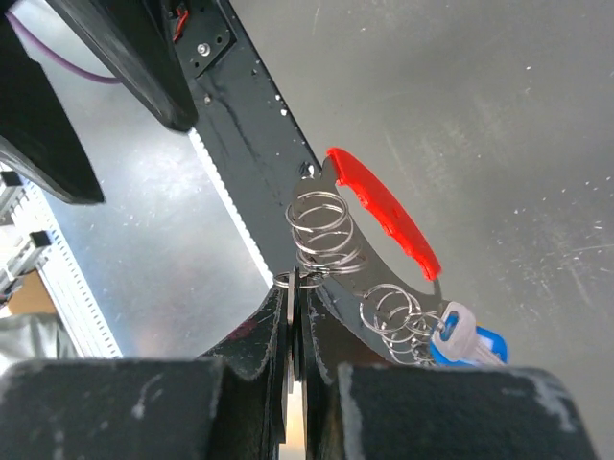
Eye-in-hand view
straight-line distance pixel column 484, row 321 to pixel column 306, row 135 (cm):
24.6
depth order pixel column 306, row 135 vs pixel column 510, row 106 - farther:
pixel column 306, row 135
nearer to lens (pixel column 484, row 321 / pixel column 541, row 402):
pixel column 541, row 402
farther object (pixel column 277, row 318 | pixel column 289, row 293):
pixel column 289, row 293
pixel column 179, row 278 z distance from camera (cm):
51.1
